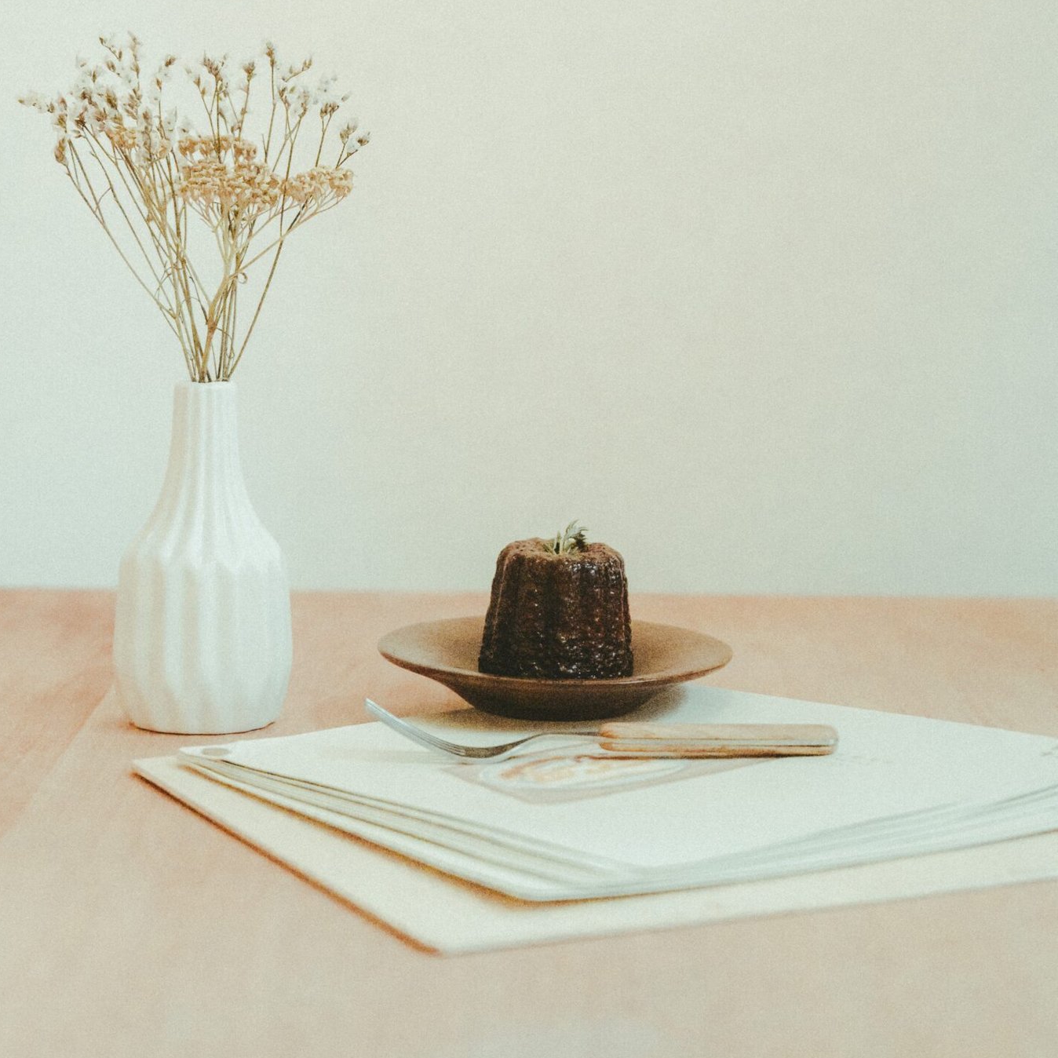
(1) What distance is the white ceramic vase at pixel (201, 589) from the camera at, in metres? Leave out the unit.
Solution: 0.853
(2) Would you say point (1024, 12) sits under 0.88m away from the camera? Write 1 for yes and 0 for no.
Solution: 0
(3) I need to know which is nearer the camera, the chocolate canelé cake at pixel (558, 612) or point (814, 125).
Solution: chocolate canelé cake at pixel (558, 612)
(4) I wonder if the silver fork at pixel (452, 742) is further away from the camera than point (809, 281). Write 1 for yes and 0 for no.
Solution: 0
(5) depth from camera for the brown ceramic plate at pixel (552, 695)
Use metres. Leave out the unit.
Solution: 0.822
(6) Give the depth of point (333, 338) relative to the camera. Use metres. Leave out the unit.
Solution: 1.253
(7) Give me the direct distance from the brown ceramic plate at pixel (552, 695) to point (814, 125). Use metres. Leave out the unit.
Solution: 0.510
